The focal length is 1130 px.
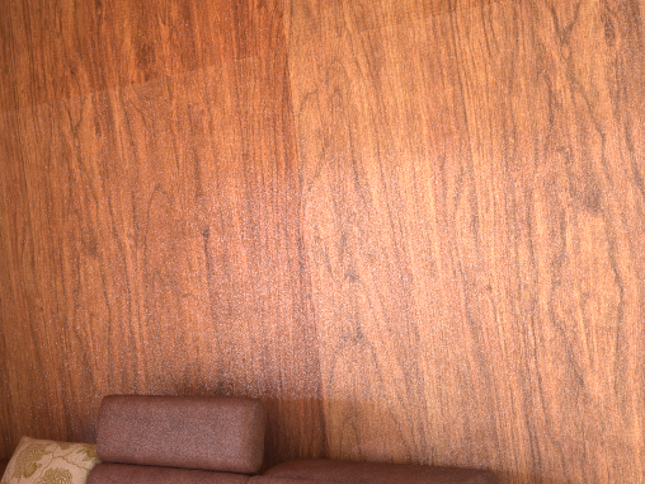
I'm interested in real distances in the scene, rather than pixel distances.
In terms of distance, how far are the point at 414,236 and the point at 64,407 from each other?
5.18ft

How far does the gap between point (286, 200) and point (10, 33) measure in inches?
53.5

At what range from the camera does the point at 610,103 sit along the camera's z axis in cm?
277

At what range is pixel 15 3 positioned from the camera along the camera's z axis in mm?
3956

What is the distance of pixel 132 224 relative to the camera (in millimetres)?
3712

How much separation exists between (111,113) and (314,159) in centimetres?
84

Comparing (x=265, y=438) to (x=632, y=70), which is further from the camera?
(x=265, y=438)

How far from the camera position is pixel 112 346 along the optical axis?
3813 millimetres

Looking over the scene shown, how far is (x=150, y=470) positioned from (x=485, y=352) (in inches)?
42.9

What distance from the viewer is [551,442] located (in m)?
2.93

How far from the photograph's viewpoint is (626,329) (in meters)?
2.80

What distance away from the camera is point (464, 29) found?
297 centimetres

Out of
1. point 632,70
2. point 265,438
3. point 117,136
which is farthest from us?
point 117,136

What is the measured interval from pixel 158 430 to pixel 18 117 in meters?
1.33

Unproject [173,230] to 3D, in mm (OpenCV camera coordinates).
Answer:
(-482, -37, 3611)

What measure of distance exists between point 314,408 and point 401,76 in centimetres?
101

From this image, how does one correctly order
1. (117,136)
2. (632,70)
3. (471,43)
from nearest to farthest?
(632,70)
(471,43)
(117,136)

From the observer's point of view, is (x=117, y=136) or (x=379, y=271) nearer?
(x=379, y=271)

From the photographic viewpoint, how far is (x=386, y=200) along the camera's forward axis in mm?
3147

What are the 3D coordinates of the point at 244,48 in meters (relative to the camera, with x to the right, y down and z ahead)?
(-0.24, -0.58, 3.38)

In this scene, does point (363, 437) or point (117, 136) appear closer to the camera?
point (363, 437)

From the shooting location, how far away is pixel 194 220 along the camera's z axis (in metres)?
3.55

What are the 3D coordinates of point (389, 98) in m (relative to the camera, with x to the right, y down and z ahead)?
(0.18, -0.39, 3.11)
